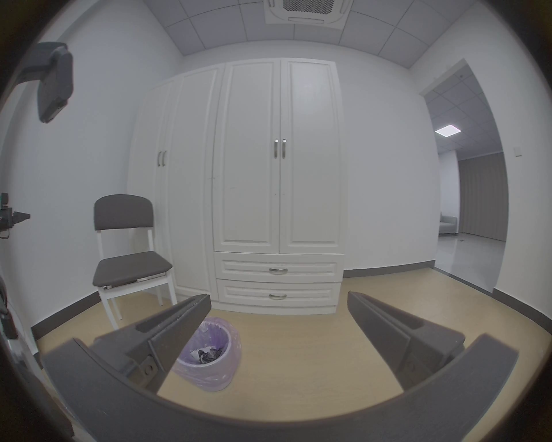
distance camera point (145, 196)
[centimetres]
85.5 centimetres

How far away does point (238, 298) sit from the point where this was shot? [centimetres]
89.9 centimetres

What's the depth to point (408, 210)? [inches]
51.9 inches

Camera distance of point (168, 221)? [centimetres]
86.5 centimetres

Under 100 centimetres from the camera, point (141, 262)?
yes

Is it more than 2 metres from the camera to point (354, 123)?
no

